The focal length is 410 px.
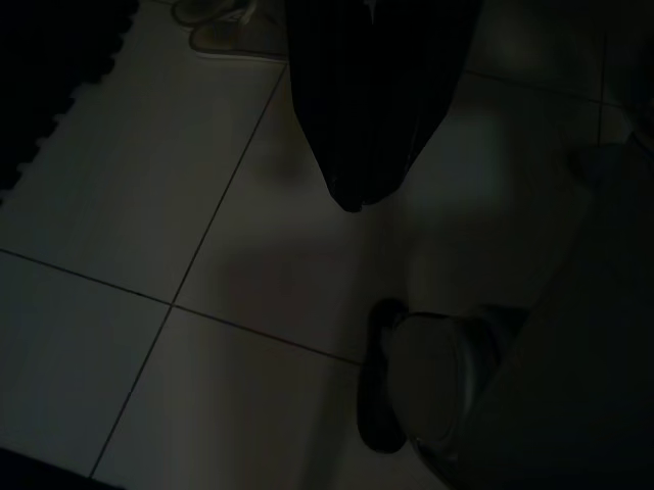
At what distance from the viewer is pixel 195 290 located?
602 millimetres

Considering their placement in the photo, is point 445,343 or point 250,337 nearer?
point 445,343

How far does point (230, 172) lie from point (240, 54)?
0.883 feet

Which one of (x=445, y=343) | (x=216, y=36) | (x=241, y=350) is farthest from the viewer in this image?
(x=216, y=36)

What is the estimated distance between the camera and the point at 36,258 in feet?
2.059

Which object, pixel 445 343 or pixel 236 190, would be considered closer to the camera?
pixel 445 343

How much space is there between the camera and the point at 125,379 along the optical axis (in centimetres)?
55.5

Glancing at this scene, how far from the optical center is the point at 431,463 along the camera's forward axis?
0.240 meters

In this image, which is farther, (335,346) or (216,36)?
(216,36)

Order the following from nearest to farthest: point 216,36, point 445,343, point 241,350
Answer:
point 445,343
point 241,350
point 216,36

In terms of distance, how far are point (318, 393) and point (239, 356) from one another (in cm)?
12.0

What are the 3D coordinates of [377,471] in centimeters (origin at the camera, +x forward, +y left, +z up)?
(51.1, -6.3, -27.7)

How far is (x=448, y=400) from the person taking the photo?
0.720ft

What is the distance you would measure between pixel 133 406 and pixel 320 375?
0.253m

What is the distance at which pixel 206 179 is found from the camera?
68.0 cm

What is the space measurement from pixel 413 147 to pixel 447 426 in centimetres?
18.4

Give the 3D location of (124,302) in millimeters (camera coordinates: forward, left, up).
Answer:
(597, 299, -74)

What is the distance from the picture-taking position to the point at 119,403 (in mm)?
543

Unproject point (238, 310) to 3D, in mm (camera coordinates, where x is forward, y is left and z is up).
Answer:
(590, 129, -85)

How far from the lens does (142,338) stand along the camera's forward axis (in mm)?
576

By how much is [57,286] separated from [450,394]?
0.612 meters

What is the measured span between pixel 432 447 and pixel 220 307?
422mm

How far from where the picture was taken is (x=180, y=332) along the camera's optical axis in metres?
0.578
